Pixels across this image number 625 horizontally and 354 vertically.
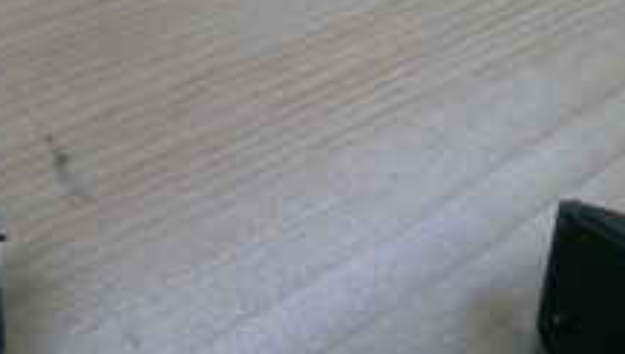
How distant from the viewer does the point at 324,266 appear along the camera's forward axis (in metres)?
0.107

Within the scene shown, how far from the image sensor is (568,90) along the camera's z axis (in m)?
0.132

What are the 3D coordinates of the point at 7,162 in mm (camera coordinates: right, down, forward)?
(-55, -3, 106)

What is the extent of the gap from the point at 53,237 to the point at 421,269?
0.206ft

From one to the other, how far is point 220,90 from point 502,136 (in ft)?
0.175

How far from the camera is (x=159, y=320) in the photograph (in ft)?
0.321

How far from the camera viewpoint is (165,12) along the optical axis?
12.6 centimetres

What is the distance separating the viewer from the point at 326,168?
11.5 cm

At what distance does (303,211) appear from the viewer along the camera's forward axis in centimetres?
11.1

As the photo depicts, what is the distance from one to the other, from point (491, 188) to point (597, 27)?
0.154 ft

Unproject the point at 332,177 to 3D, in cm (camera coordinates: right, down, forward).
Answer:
(0.3, 0.0, 11.5)

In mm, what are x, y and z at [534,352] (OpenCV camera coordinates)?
(35, 28, 106)

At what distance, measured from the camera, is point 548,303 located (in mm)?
103

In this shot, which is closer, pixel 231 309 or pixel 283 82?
pixel 231 309

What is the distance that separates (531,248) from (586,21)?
2.15 inches

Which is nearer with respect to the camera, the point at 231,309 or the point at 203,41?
the point at 231,309

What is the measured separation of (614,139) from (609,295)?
0.055m

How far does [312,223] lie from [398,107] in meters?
0.030

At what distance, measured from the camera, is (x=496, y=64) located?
0.132 m

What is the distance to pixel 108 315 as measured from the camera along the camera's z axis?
0.317ft
